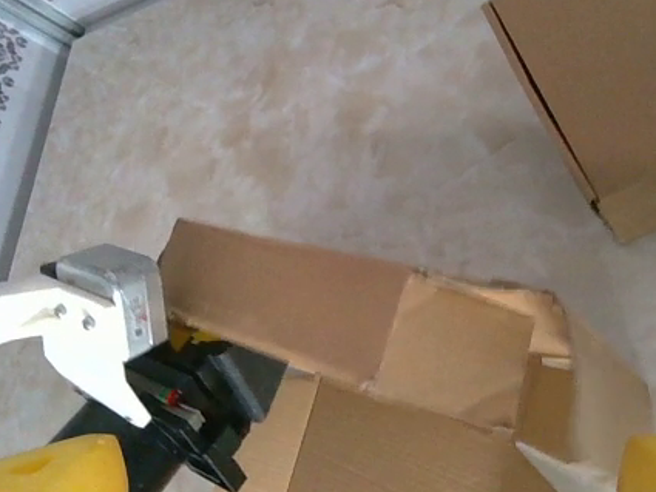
Between the spot at x=170, y=384 and the spot at x=141, y=73, the one that lies farther from the camera is the spot at x=141, y=73.
With the spot at x=84, y=327 set to zero depth, the spot at x=536, y=483 sits at 2.2 in.
The distance between the lens and the spot at x=179, y=54 is 25.6 in.
From the spot at x=31, y=491 to the spot at x=536, y=483 it is 11.7 in.
The camera is separated from the spot at x=31, y=491 by 2.9 in.
Looking through the camera, the spot at x=508, y=355 is about 8.8 in away.
A string stretched from the spot at x=84, y=327 to the spot at x=141, y=73 would measure 19.6 in.
